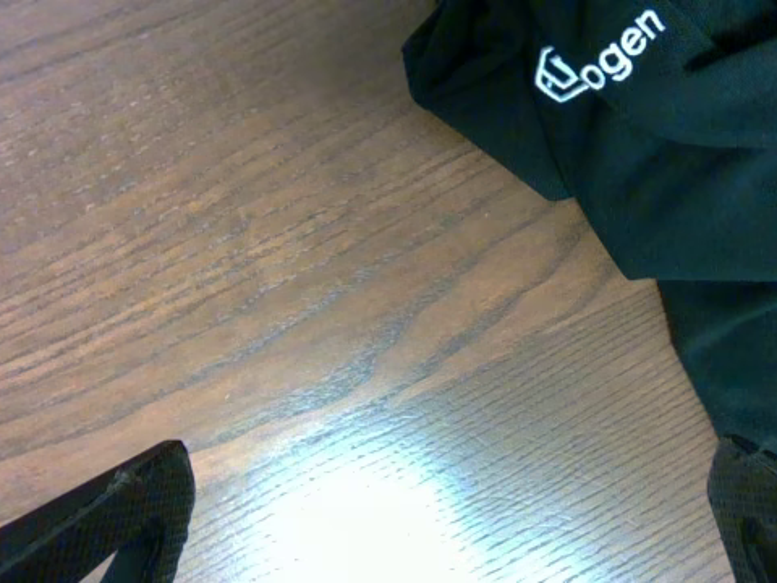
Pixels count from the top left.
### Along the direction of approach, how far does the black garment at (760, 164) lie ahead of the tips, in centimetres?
13.7

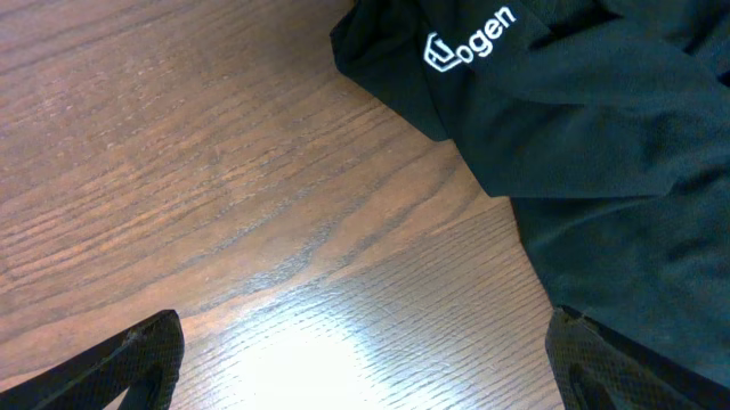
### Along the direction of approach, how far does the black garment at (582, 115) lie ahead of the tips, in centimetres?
13.7

